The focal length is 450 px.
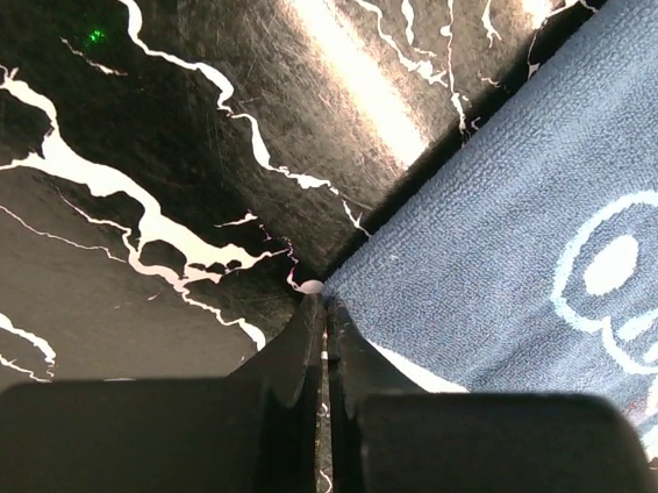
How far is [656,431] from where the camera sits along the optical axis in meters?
0.263

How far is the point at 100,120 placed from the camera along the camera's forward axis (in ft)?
0.352

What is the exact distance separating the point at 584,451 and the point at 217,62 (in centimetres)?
10.6

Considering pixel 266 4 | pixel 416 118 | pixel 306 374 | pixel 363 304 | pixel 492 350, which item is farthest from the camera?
pixel 492 350

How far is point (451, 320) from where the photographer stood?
0.166 m

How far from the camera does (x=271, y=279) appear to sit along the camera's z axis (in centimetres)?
14.3

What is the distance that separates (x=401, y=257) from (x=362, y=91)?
5.4 centimetres

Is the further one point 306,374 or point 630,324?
point 630,324

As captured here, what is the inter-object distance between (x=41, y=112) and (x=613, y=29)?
14.9 centimetres

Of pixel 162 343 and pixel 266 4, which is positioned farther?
pixel 162 343

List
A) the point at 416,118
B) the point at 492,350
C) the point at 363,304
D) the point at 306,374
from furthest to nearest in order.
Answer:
1. the point at 492,350
2. the point at 363,304
3. the point at 416,118
4. the point at 306,374

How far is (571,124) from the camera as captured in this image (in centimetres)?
13.5

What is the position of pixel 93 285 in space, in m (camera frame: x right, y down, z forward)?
(-0.066, 0.011, 0.128)

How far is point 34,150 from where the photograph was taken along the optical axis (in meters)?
0.107

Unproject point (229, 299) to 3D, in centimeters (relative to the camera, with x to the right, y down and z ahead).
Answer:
(-3.1, 1.7, 14.3)

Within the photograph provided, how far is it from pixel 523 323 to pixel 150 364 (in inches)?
5.44

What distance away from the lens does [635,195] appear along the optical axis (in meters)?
0.157

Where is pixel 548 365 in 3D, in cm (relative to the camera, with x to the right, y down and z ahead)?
(9.6, 5.2, 19.5)

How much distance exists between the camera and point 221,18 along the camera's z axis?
0.338 feet

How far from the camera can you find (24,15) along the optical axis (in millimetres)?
93

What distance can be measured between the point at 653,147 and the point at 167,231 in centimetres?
15.6

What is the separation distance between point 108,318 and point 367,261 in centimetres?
8.0

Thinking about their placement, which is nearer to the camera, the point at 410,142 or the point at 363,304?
the point at 410,142
